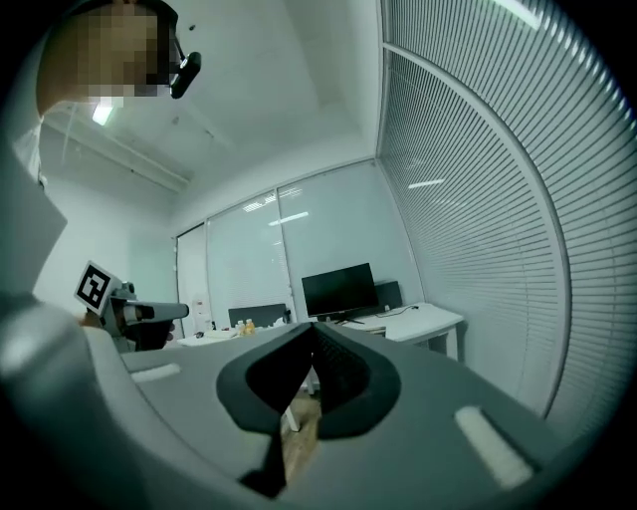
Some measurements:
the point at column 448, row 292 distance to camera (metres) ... 0.8
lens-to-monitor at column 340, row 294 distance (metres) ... 1.2
